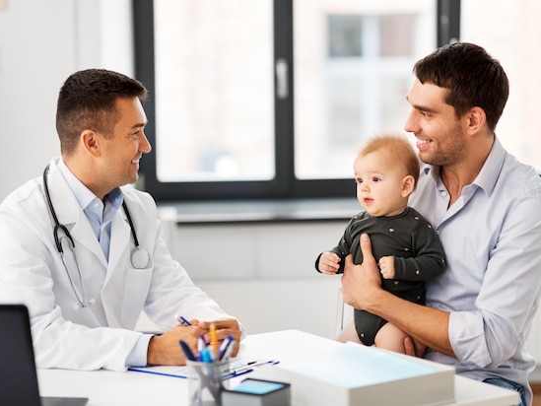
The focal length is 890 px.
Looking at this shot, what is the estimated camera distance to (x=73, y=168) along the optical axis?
208 cm

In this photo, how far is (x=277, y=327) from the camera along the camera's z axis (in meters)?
3.41

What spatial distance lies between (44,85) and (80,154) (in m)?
1.26

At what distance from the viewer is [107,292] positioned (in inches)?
79.3

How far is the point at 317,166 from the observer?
3.92 m

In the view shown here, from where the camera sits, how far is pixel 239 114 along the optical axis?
152 inches

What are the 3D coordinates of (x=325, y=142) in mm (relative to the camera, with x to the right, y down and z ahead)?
(243, -267, 3905)

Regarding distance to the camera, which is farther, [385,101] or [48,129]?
[385,101]

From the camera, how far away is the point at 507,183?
78.3 inches

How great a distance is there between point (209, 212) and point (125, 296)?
1506 mm

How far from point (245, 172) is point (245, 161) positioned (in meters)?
0.05

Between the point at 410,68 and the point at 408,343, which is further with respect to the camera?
the point at 410,68

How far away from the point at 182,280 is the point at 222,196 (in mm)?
1707

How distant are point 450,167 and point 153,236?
0.73m

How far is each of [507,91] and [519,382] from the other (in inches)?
26.5

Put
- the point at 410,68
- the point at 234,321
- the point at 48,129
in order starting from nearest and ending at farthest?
1. the point at 234,321
2. the point at 48,129
3. the point at 410,68

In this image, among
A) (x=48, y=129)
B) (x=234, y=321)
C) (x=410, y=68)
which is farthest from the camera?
(x=410, y=68)

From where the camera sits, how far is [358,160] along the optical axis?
6.67 feet

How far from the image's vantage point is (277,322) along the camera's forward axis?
3.42 meters

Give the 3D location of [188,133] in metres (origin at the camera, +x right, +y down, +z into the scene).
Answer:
(-0.36, -0.30, 3.86)

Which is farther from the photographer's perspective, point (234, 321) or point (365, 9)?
point (365, 9)

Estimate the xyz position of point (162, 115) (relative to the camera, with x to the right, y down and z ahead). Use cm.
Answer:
(-47, -38, 384)

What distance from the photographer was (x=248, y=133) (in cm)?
388
